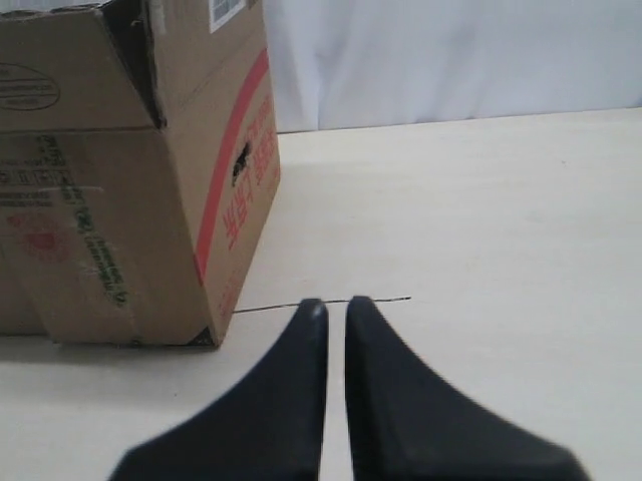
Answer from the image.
- pixel [638, 390] to pixel [150, 212] straight line (centimetres): 32.4
- pixel [523, 98] camera depth (centimetres): 66.3
- pixel [400, 21] depth (from camera) (centimetres): 61.7
- distance from camera to pixel [492, 49] (centimetres): 62.9
- farther from lens, pixel [638, 390] or pixel [476, 453]: pixel [638, 390]
- pixel [476, 453]–pixel [400, 21] distance (centimetres): 63.0
- camera-to-pixel [150, 212] distance (centimetres): 30.7
- direct distance pixel [523, 98]–pixel [334, 373] (centimetres): 48.8
